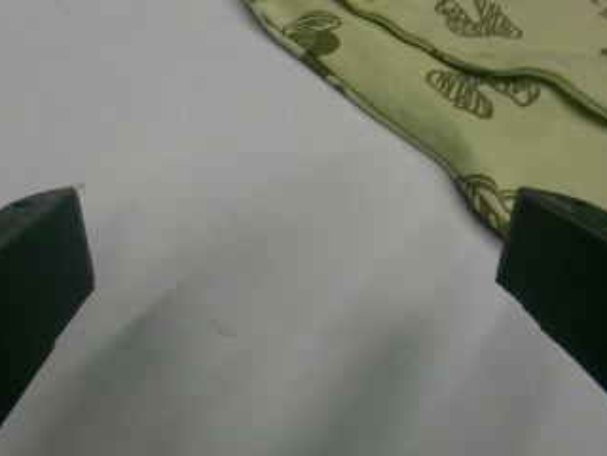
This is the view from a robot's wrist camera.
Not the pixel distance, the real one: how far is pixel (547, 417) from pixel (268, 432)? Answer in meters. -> 0.073 meters
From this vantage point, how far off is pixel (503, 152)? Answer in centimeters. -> It's about 14.9 centimeters away.
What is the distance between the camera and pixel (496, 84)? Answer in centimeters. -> 16.7 centimeters or so.
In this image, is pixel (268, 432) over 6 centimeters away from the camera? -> yes
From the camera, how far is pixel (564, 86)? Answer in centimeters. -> 16.4 centimeters from the camera.
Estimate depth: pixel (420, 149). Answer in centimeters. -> Looks like 15.3 centimeters.
